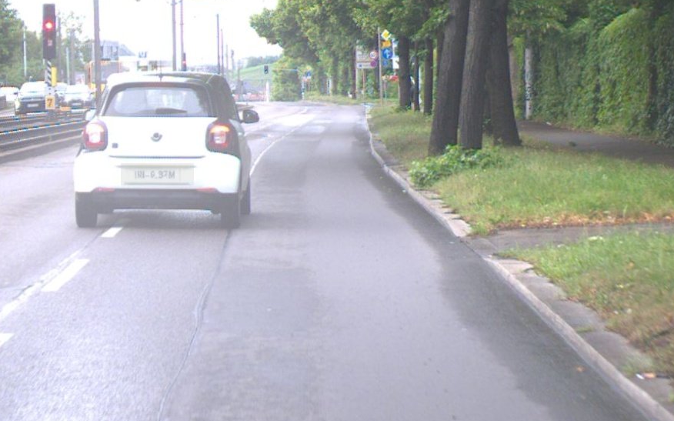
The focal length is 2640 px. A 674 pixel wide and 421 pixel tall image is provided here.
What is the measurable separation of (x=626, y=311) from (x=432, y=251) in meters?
6.63

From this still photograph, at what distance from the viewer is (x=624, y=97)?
198ft

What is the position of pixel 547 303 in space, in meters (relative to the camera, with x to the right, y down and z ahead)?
(1.39, 0.61, 17.45)

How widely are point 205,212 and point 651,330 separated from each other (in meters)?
10.9

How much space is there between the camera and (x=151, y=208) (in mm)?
25147

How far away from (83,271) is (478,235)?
577 centimetres

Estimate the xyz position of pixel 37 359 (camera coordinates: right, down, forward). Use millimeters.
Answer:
(-1580, 777, 13933)

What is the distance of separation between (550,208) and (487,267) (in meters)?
5.49

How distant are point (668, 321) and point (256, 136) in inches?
451

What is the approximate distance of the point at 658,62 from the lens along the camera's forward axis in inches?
2136

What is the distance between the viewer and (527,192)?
2699cm

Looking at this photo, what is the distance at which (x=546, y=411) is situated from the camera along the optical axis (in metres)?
11.9

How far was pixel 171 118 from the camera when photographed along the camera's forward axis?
24.8 m

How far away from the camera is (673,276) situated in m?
16.5

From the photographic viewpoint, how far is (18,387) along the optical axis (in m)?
12.8

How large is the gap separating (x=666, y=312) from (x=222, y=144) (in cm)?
1059

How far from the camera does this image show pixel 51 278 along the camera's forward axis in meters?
19.3

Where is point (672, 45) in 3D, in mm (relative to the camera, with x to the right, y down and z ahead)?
(6598, -3228, 51801)
